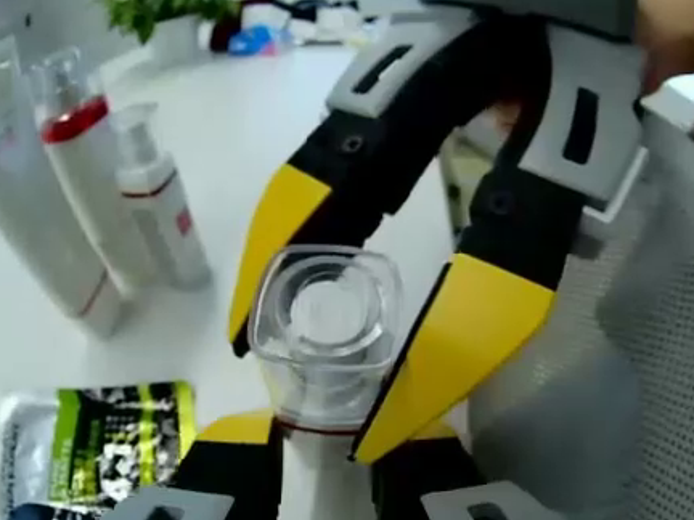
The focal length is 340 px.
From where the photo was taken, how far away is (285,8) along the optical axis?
94.4 centimetres

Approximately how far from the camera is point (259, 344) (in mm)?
71

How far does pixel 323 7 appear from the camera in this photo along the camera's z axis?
101.9cm

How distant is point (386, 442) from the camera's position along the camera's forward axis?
0.061 meters

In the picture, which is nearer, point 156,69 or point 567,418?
point 567,418

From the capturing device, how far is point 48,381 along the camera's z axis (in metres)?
0.146

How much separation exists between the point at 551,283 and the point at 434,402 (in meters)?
0.031

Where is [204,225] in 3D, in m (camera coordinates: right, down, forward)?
(-0.113, -0.028, 0.256)

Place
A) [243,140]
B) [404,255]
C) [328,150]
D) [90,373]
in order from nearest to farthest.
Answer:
[328,150] → [90,373] → [404,255] → [243,140]

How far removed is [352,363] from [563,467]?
17.1 centimetres

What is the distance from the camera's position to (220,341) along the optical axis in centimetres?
18.6

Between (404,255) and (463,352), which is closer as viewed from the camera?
(463,352)

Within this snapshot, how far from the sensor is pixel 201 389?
0.164 metres

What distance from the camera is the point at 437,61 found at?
0.276 feet

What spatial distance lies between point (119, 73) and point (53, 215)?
0.950m

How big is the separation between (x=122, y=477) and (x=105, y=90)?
33.66 inches

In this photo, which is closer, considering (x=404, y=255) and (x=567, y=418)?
(x=567, y=418)

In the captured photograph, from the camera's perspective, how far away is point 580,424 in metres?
0.155

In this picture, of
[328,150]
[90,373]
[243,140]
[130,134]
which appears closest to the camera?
[328,150]

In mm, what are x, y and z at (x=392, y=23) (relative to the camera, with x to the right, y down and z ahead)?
(19, -86, 102)

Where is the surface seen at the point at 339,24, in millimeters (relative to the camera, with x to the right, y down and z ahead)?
(-4, -742, 892)

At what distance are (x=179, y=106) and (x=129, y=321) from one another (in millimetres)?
409

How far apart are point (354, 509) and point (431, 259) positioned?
0.561 feet
